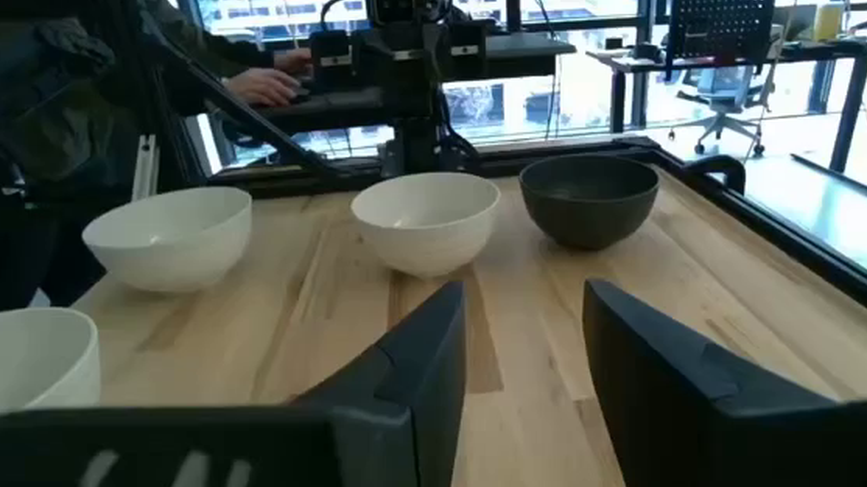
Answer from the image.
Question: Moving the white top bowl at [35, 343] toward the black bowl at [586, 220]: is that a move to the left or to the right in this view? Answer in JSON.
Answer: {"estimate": "right"}

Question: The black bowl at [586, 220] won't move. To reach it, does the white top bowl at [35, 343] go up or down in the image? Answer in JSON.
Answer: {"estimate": "up"}

